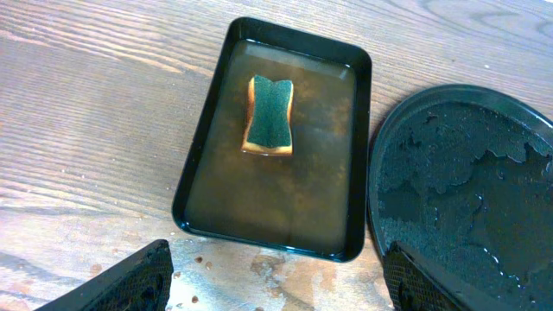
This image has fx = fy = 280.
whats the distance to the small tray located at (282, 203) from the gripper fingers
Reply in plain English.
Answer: It measures 215 millimetres.
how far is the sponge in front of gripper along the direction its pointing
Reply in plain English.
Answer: Roughly 213 millimetres.
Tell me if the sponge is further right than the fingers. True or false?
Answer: False
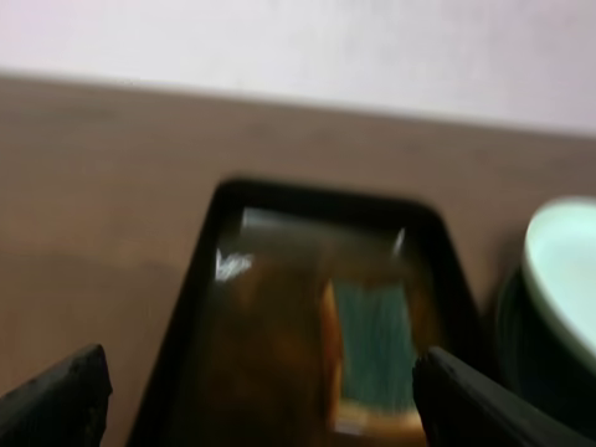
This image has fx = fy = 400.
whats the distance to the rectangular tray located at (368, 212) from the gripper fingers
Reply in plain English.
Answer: It measures 270 millimetres.
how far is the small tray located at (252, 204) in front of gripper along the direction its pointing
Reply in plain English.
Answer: Roughly 254 millimetres.
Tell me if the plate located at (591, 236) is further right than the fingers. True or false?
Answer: True
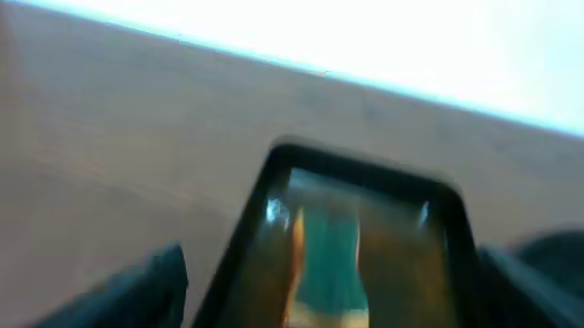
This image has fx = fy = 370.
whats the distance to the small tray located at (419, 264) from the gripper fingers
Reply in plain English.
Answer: It measures 247 millimetres.
